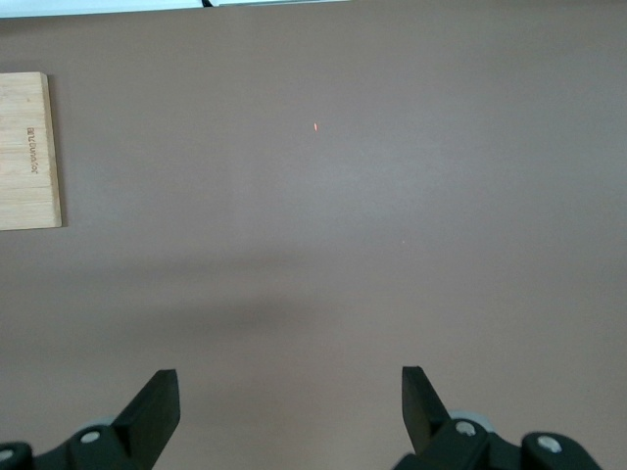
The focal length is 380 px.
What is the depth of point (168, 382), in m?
0.139
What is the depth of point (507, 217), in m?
0.610
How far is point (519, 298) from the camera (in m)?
0.619
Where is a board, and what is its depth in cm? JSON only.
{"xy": [29, 185], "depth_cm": 58.3}
